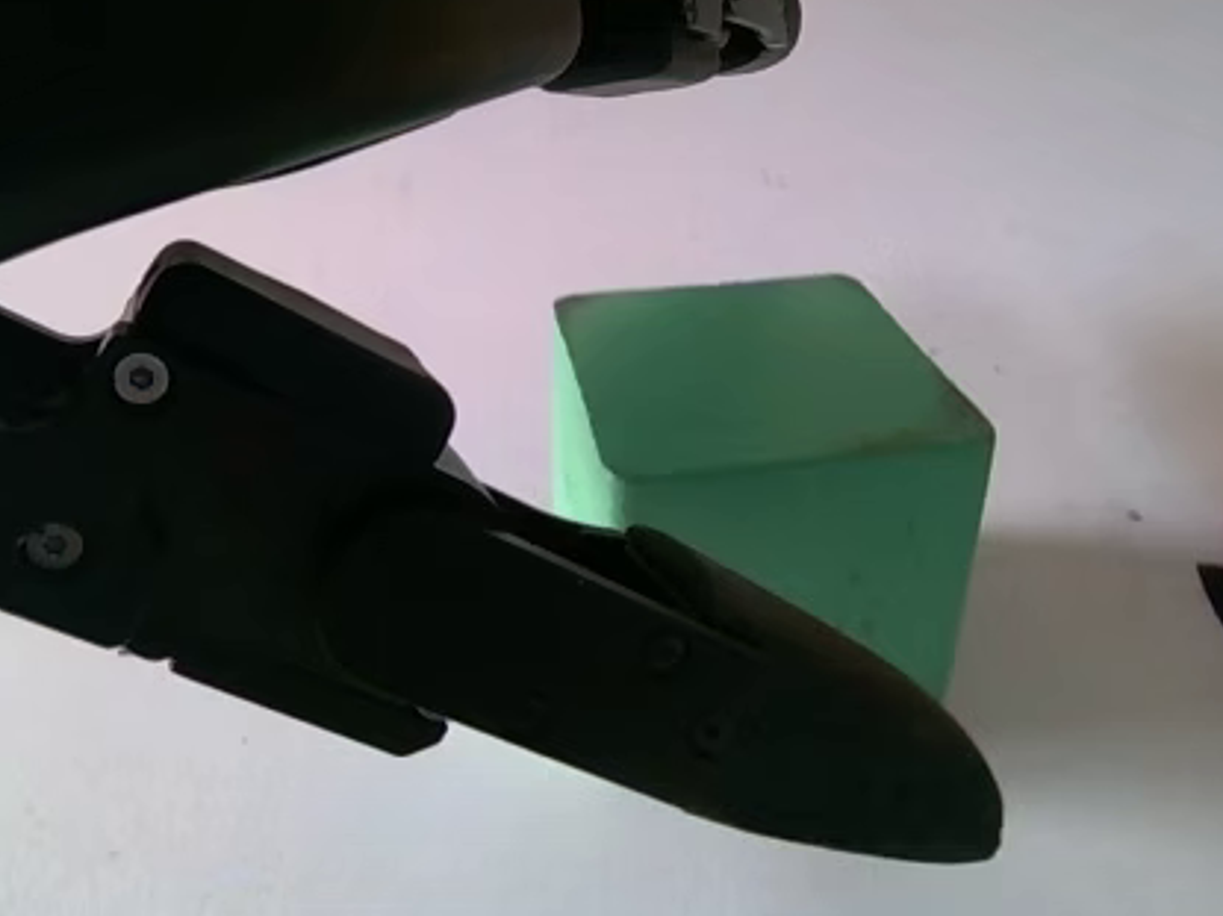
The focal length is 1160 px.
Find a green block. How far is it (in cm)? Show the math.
Pixel: (779, 455)
Edge pixels: (554, 320), (976, 529)
Apparent span = √((976 - 554)² + (529 - 320)²) = 471 px
True span ≈ 6.0 cm
Depth = focal length × true span / apparent span = 1160 × 6.0 / 471 = 14.8 cm
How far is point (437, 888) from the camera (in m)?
0.14
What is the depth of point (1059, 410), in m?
0.22
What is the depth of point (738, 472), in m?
0.13
